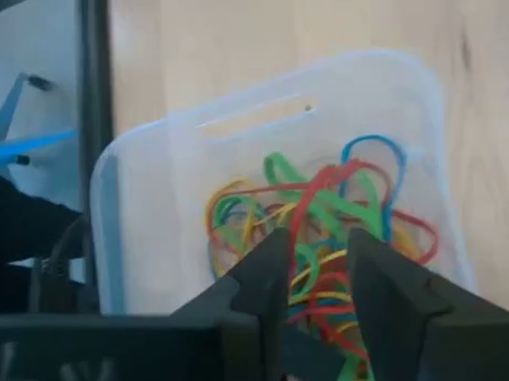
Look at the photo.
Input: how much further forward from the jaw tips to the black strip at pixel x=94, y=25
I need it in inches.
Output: about 7.8 in
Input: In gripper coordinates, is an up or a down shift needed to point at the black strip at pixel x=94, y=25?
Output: up
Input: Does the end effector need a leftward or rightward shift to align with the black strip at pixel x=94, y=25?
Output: left
